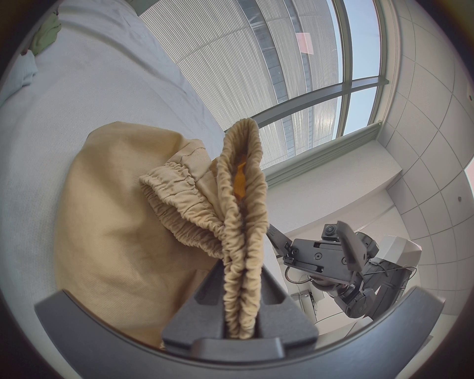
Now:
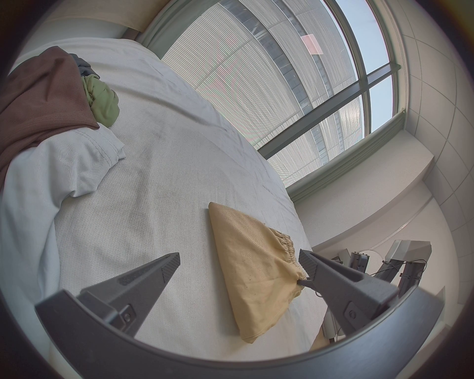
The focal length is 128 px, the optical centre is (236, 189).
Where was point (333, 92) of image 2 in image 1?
[313, 90]
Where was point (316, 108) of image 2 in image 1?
[292, 99]
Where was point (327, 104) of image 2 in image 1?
[304, 97]
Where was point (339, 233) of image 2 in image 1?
[297, 227]
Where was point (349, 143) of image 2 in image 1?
[318, 141]
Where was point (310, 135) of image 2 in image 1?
[280, 125]
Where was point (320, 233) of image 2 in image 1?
[278, 225]
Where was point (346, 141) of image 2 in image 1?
[316, 139]
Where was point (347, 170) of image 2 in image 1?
[312, 167]
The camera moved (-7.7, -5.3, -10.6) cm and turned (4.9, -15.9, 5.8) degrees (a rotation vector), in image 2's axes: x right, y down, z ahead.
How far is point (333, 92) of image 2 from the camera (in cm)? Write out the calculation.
Match in image 1: (313, 90)
Lens distortion: too large to triangulate
Estimated depth ≈ 96.3 cm
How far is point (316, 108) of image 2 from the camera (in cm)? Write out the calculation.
Match in image 1: (292, 99)
Lens distortion: too large to triangulate
Estimated depth ≈ 111.8 cm
